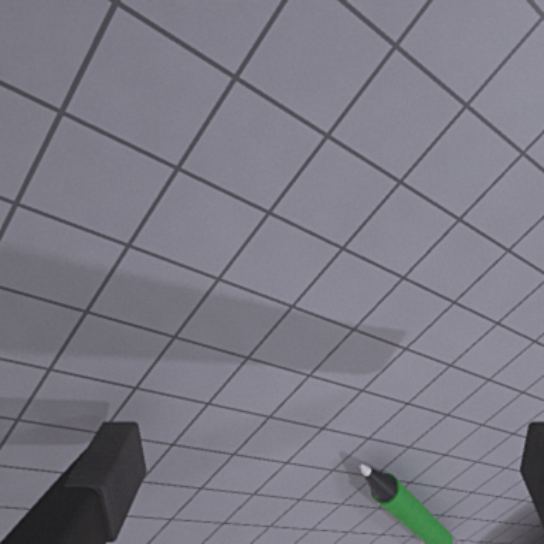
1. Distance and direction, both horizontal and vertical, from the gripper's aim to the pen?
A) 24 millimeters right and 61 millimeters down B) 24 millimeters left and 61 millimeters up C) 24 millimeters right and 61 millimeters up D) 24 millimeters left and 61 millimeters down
A
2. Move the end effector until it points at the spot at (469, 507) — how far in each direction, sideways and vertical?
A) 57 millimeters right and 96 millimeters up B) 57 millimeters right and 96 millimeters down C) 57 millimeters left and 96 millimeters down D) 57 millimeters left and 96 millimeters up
B
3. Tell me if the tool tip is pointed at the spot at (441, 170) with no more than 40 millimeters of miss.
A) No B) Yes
A
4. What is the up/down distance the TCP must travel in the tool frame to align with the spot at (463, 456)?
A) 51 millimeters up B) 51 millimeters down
B
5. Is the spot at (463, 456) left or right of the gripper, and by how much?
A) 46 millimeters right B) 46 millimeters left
A
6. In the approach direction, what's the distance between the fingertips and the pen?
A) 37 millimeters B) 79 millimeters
A
